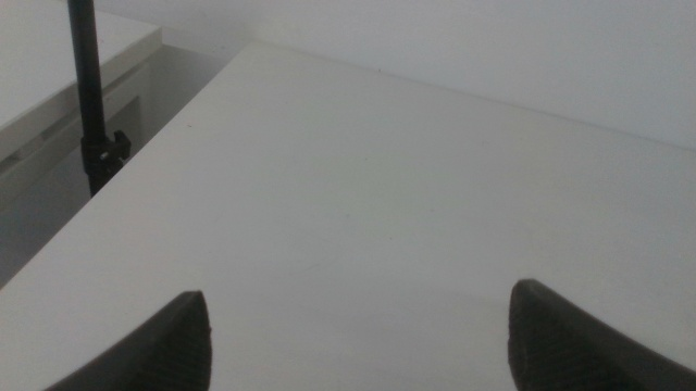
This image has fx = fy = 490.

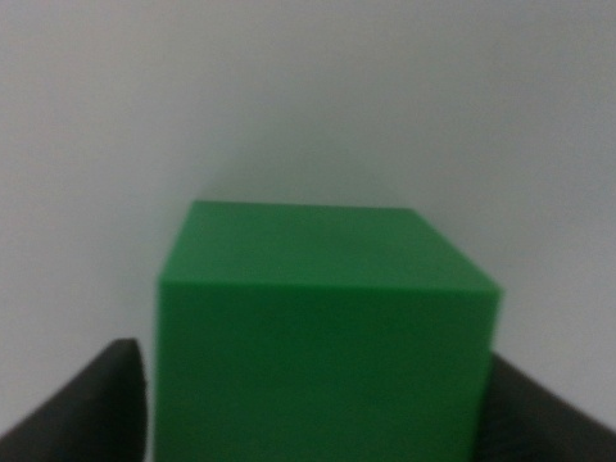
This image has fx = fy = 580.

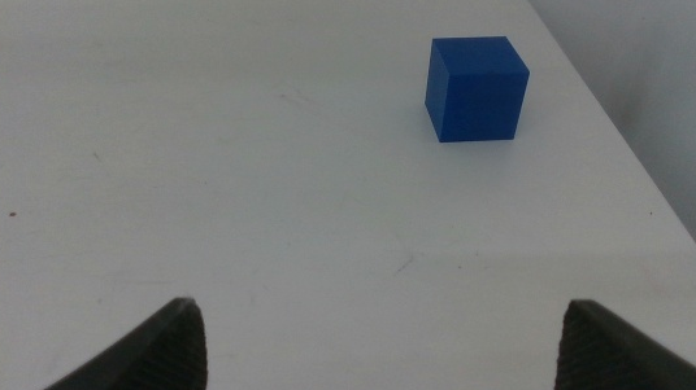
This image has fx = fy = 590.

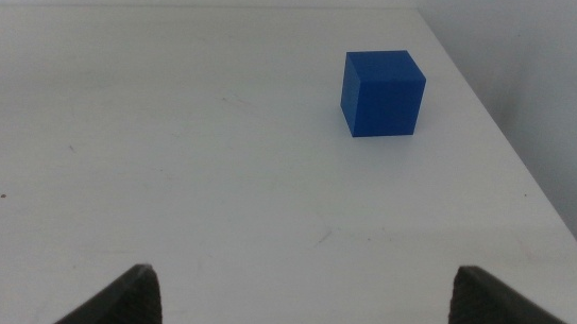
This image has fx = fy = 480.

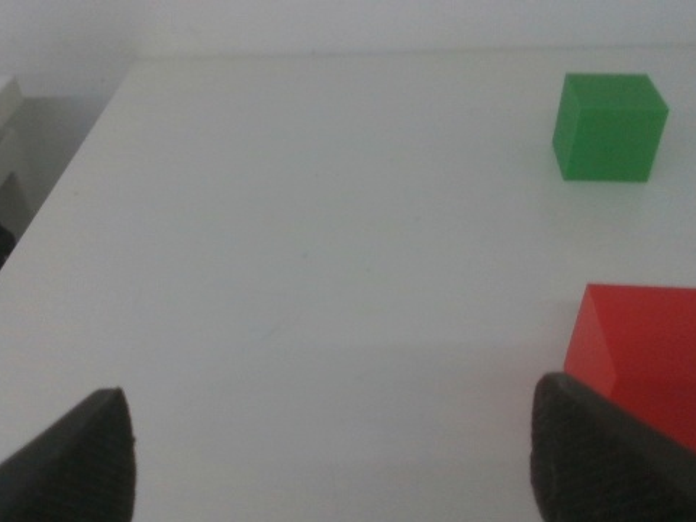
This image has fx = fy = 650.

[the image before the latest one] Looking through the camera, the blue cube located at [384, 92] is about 36.2 cm away.
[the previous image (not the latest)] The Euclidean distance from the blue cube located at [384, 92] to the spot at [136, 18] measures 34.6 cm.
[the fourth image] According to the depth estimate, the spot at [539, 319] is 8.9 cm from the camera.
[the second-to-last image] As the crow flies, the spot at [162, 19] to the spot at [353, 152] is 32.1 cm.
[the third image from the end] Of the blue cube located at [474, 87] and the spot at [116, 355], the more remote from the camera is the blue cube located at [474, 87].
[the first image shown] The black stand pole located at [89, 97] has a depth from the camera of 37.4 cm.
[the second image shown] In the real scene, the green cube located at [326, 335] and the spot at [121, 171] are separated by 6.4 cm, point to point.
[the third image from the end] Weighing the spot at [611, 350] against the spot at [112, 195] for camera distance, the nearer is the spot at [611, 350].
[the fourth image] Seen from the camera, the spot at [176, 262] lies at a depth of 28.0 cm.
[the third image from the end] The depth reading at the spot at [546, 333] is 27.1 cm.
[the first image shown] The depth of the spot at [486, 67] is 60.4 cm.
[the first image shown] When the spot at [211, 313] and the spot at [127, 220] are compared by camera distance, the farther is the spot at [127, 220].
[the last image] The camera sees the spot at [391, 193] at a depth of 41.3 cm.
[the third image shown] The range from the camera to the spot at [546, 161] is 37.4 cm.
